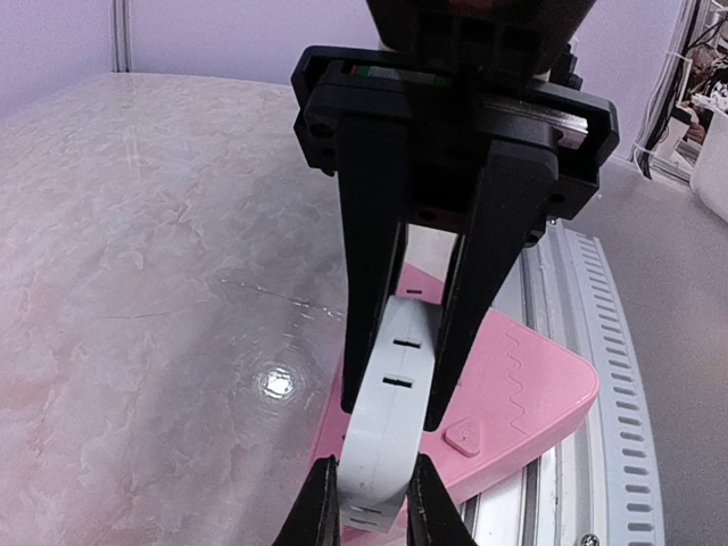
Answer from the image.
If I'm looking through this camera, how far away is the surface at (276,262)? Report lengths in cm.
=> Approximately 25.6 centimetres.
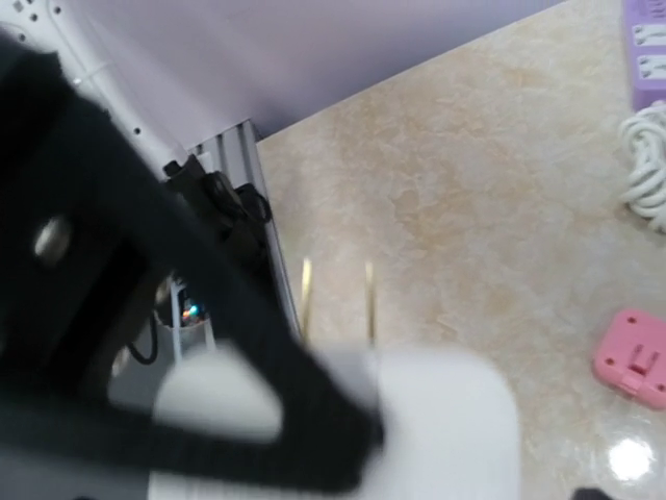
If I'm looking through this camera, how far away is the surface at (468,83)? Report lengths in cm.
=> Approximately 55.5 centimetres.
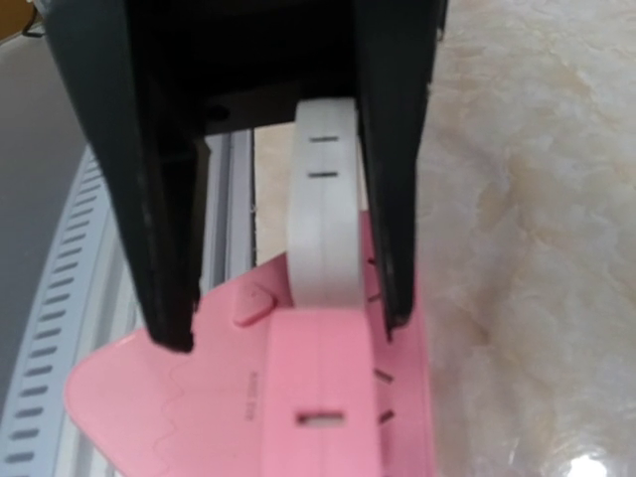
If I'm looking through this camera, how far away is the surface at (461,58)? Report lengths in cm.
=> Approximately 29.6 centimetres.
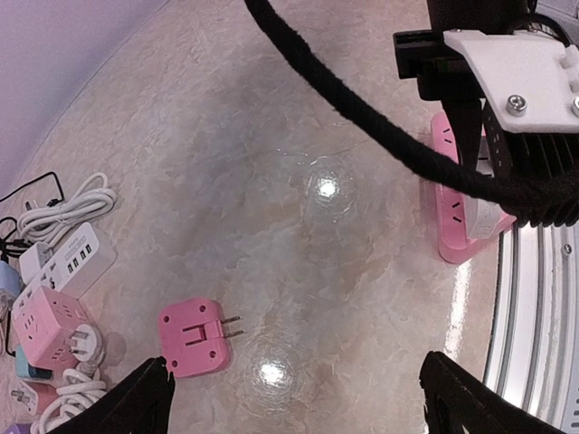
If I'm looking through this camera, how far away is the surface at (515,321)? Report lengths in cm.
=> Approximately 21.4 centimetres.
